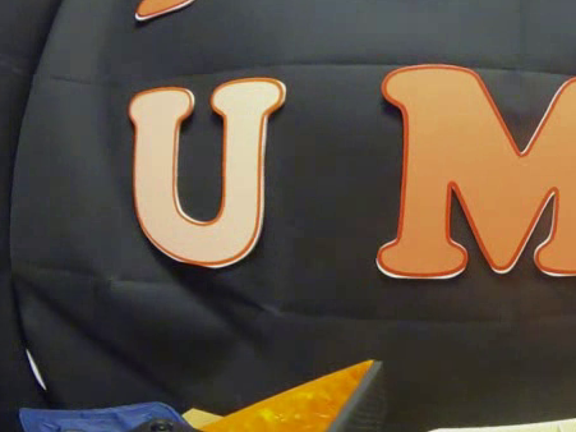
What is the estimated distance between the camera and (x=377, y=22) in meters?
0.517

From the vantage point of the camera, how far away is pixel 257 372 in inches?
26.41

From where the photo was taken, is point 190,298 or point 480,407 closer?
point 480,407

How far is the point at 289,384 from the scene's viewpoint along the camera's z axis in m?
0.648

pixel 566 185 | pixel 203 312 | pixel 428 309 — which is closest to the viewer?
pixel 566 185

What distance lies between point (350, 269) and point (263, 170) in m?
0.197

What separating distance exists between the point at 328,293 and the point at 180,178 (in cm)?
29.9

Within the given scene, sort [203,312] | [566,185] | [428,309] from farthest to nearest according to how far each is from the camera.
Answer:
[203,312]
[428,309]
[566,185]

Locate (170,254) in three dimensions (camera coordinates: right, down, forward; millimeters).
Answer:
(-201, 72, 660)

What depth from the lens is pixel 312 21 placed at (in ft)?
1.794

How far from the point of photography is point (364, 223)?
547 millimetres

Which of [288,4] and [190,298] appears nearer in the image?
[288,4]

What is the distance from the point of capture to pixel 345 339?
0.589 meters

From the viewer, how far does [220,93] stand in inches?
23.52

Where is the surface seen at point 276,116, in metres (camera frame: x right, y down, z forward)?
(-0.023, -0.155, 0.573)

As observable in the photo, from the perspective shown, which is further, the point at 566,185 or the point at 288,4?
the point at 288,4

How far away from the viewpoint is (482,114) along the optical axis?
473 millimetres

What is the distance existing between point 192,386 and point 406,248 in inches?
21.20

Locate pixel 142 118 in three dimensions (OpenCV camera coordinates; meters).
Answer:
(-0.261, -0.168, 0.650)

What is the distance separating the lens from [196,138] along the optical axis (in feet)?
2.037

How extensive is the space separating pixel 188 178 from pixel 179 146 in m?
0.057

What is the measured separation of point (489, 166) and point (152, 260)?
568 millimetres

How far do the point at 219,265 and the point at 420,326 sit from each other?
12.51 inches
